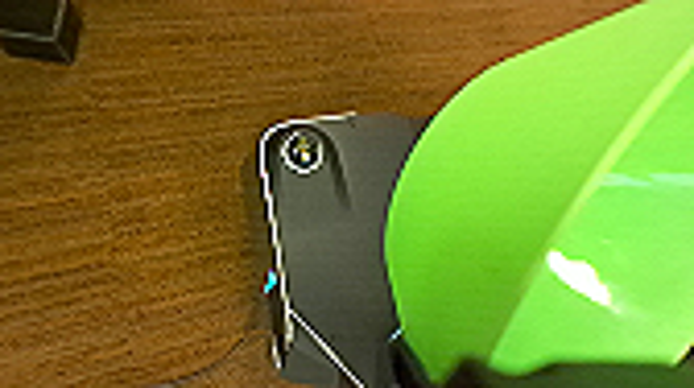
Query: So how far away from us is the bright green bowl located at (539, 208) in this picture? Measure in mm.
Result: 97
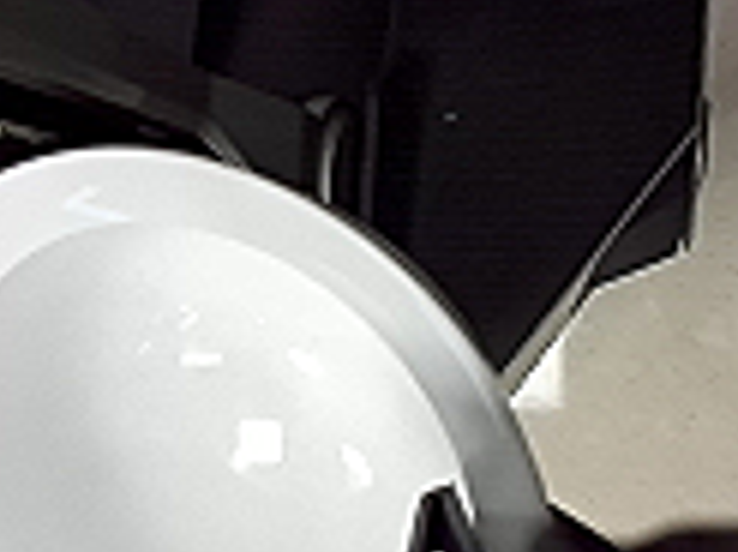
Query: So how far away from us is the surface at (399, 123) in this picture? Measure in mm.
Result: 410
